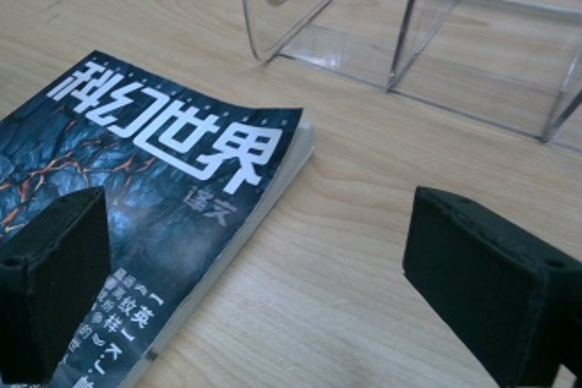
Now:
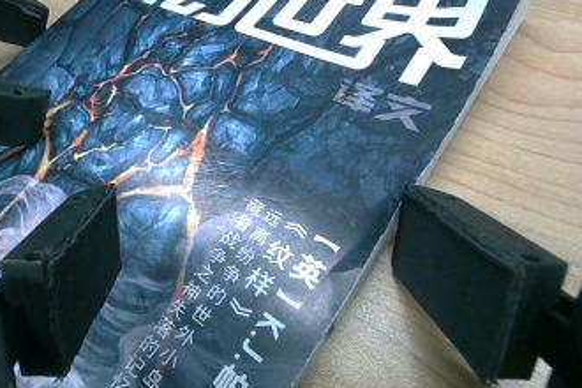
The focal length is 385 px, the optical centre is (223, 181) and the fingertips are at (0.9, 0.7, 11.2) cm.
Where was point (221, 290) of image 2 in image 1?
[89, 328]
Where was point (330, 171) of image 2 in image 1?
[169, 251]
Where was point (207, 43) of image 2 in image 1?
[112, 150]
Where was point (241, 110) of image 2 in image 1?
[124, 205]
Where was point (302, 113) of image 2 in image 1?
[162, 210]
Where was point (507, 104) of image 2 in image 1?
[291, 212]
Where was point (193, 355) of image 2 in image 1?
[64, 370]
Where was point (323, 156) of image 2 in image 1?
[167, 240]
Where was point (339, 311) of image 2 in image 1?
[154, 342]
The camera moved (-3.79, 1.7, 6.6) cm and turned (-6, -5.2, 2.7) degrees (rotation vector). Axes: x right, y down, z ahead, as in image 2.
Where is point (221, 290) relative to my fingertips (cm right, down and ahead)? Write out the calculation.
Match in image 1: (89, 328)
Lens distortion: small
With the camera's turn undone = (89, 328) rotated by (6, 5.2, -2.7) degrees = (137, 285)
Shift in x = 137 - 221 = -84 px
Pixels from centre = 137 - 223 = -86 px
Depth = (focal length * move right - pixels from centre * move ahead) / shift = (385 * (-3.79) - (-86) * 6.6) / (-84) = (-1459.15 - (-567.6)) / (-84) = -891.55 / (-84) = 10.6 cm
Right of the camera = (x - centre x) * depth / focal length = (221 - 223) * 10.6 / 385 = -0.1 cm
Down from the camera = (y - centre y) * depth / focal length = (290 - 181) * 10.6 / 385 = 3.0 cm
From the fingertips = (right, down, depth) - fingertips = (-0.1, 3.0, 10.6) - (0.9, 0.7, 11.2) = (-1.0, 2.3, -0.6) cm
Between the fingers? no
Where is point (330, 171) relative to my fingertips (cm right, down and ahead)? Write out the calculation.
Match in image 1: (169, 251)
Lens distortion: small
With the camera's turn undone = (169, 251) rotated by (6, 5.2, -2.7) degrees = (207, 211)
Shift in x = 207 - 330 = -123 px
Pixels from centre = 207 - 223 = -16 px
Depth = (focal length * move right - pixels from centre * move ahead) / shift = (385 * (-3.79) - (-16) * 6.6) / (-123) = (-1459.15 - (-105.6)) / (-123) = -1353.55 / (-123) = 11.0 cm
Right of the camera = (x - centre x) * depth / focal length = (330 - 223) * 11.0 / 385 = 3.1 cm
Down from the camera = (y - centre y) * depth / focal length = (171 - 181) * 11.0 / 385 = -0.3 cm
From the fingertips = (right, down, depth) - fingertips = (3.1, -0.3, 11.0) - (0.9, 0.7, 11.2) = (2.2, -1.0, -0.2) cm
Between the fingers? maybe
